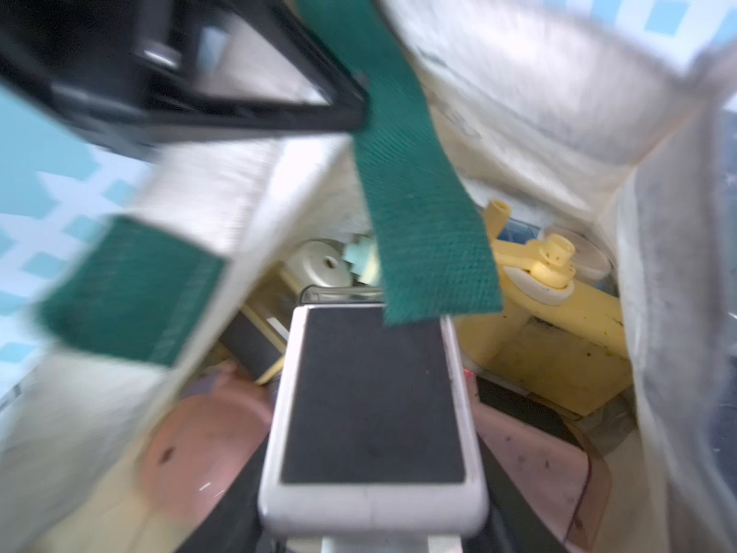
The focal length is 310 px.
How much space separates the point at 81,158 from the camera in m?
0.367

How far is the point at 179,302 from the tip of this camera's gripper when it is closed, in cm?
7.6

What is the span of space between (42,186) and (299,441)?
1.564 feet

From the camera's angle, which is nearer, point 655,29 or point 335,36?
point 335,36

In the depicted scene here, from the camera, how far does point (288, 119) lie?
111mm

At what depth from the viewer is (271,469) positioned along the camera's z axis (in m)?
0.064

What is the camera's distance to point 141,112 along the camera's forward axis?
9.7 cm

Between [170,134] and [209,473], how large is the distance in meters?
0.158

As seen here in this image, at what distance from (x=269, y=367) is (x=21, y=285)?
1.408ft

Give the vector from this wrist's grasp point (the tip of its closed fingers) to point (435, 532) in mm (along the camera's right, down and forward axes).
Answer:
(10, -3, -37)

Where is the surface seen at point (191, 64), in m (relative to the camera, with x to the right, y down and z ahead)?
(-0.057, -0.064, 0.101)

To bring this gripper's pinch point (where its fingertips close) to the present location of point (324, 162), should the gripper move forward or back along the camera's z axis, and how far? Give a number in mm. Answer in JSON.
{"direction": "forward", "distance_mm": 27}

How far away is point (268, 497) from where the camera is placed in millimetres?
61

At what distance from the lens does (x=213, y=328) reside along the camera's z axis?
0.116 metres

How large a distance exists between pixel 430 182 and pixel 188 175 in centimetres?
8.2

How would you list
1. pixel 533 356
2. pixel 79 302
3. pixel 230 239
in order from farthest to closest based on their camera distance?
pixel 533 356, pixel 230 239, pixel 79 302

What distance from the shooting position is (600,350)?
147 millimetres

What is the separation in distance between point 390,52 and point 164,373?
13.8 cm

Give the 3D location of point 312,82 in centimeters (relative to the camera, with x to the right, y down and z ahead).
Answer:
(-2.1, -6.7, 11.4)

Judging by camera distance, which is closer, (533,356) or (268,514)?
(268,514)

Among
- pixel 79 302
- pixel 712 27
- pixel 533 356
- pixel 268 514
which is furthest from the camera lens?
pixel 712 27

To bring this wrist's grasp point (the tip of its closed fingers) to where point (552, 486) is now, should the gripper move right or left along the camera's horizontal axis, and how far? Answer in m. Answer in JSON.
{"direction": "right", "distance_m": 0.073}

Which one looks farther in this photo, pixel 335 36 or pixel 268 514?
pixel 335 36

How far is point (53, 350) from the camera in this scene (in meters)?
0.085

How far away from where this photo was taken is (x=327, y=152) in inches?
4.83

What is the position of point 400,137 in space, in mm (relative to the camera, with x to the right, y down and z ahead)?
(12, -50, 119)

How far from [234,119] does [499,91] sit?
9.3 cm
